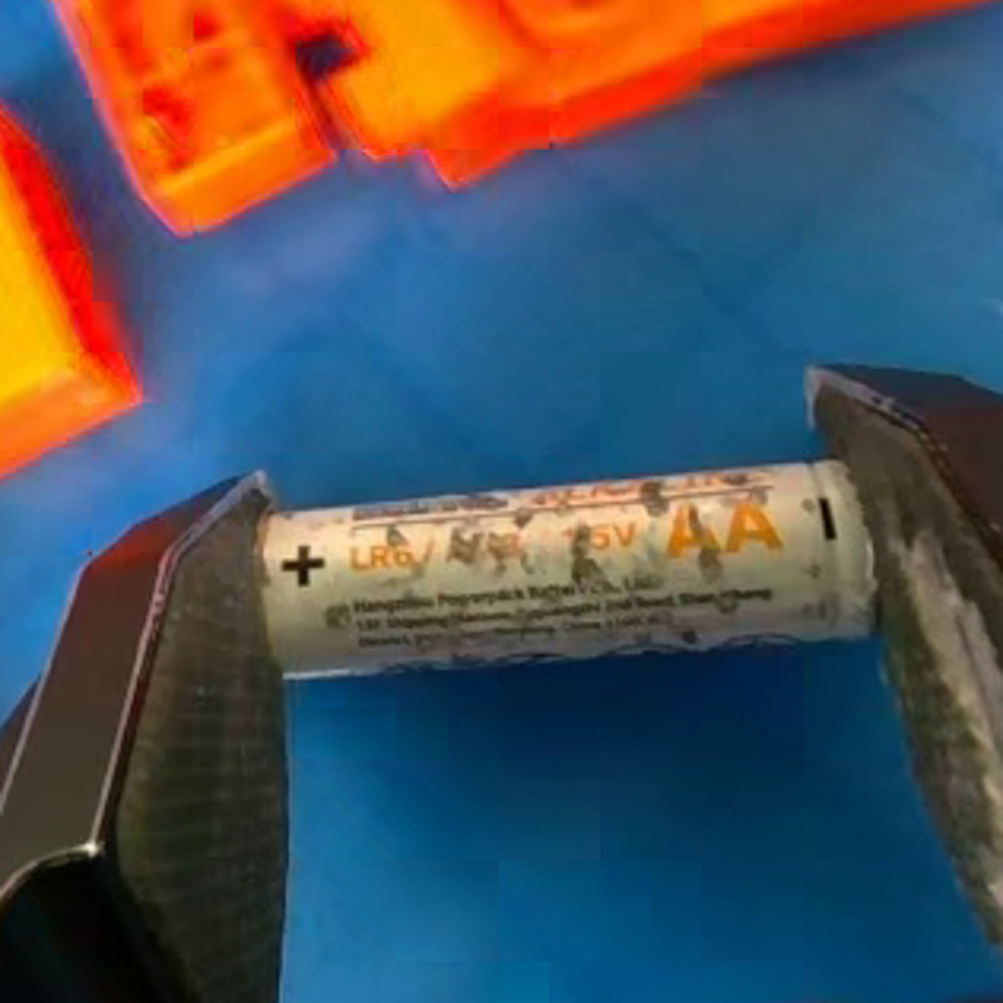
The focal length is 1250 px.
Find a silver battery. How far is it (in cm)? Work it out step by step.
Pixel: (566, 572)
Endpoints: (268, 593), (866, 547)
Size in the image = sqrt((866 - 268)**2 + (593 - 547)**2) = 600 px
Physical size ~ 4.5 cm
Depth = focal length * physical size / size in the image = 1250 * 4.5 / 600 = 9.4 cm
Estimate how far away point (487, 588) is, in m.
0.10
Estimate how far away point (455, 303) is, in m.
0.12
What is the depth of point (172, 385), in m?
0.12
